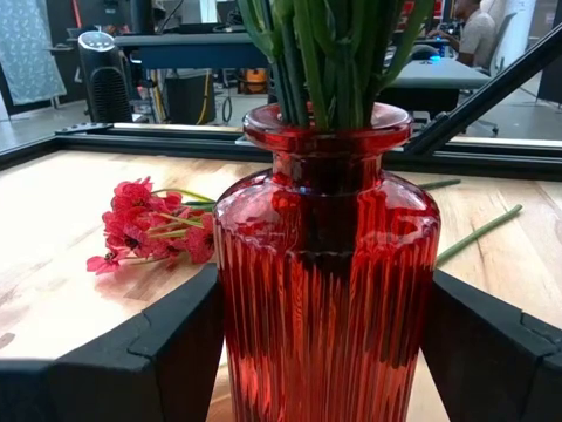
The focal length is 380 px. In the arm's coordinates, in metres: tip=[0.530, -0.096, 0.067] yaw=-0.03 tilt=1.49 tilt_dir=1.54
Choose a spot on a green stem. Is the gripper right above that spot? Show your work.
Green stem: at (481, 230)
Where the gripper would land: below the picture
Error right in the picture ≈ 0.146 m
Error up in the picture ≈ 0.174 m
Picture right, in the arm's axes = (cos(yaw), sin(yaw)) = (cos(-0.03), sin(-0.03)) = (1.000, -0.030)
Picture up, in the arm's axes = (-sin(yaw), cos(yaw)) = (0.030, 1.000)
Move = error right × picture right + error up × picture up = 0.146 × (1.000, -0.030) + 0.174 × (0.030, 1.000) = (0.151, 0.170) m
Goal = tip + move = (0.530, -0.096) + (0.151, 0.170) = (0.681, 0.074) m
Length of the move = √(0.151² + 0.170²) = 0.227 m
Lined up (within 0.02 m)? 0.227 ≥ 0.02, so no
